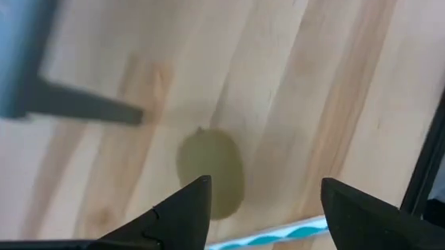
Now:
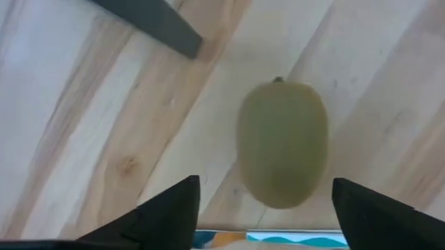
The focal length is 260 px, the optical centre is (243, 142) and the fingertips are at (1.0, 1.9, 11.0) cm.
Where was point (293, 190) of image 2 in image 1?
[225, 205]
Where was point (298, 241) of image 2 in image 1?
[246, 244]
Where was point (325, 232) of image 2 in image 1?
[266, 230]
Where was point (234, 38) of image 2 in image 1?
[167, 104]
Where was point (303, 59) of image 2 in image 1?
[218, 108]
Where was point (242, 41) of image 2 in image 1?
[173, 105]
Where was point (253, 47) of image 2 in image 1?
[181, 107]
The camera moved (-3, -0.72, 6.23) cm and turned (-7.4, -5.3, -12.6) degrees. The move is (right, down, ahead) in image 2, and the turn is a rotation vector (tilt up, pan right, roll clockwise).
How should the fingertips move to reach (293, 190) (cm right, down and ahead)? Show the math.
Same point in image 1: (225, 205)
Lens distortion: small
Corrected for the turn = (225, 205) rotated by (7.4, 5.3, 12.6) degrees = (240, 168)
Parallax in x = 240 - 293 = -53 px
Pixels from centre = 240 - 243 = -3 px
Depth = (focal length · move right - pixels from centre · move ahead) / parallax = (260 · (-3) - (-3) · 6.23) / (-53) = (-780 - (-18.69)) / (-53) = -761.31 / (-53) = 14.4 cm
Right of the camera = (x - centre x) · depth / focal length = (293 - 243) · 14.4 / 260 = 2.8 cm
Down from the camera = (y - centre y) · depth / focal length = (190 - 142) · 14.4 / 260 = 2.7 cm
Offset = (right, down, depth) - fingertips = (2.8, 2.7, 14.4) - (1.0, 1.9, 11.0) = (1.8, 0.8, 3.4) cm
Would the fingertips close on that exact spot? no
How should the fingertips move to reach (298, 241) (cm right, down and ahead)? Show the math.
Same point in image 1: (246, 244)
Lens distortion: small
Corrected for the turn = (246, 244) rotated by (7.4, 5.3, 12.6) degrees = (251, 208)
Parallax in x = 251 - 298 = -47 px
Pixels from centre = 251 - 243 = 8 px
Depth = (focal length · move right - pixels from centre · move ahead) / parallax = (260 · (-3) - 8 · 6.23) / (-47) = (-780 - 49.84) / (-47) = -829.84 / (-47) = 17.7 cm
Right of the camera = (x - centre x) · depth / focal length = (298 - 243) · 17.7 / 260 = 3.7 cm
Down from the camera = (y - centre y) · depth / focal length = (241 - 142) · 17.7 / 260 = 6.7 cm
Offset = (right, down, depth) - fingertips = (3.7, 6.7, 17.7) - (1.0, 1.9, 11.0) = (2.7, 4.8, 6.7) cm
Would the fingertips close on that exact spot? no
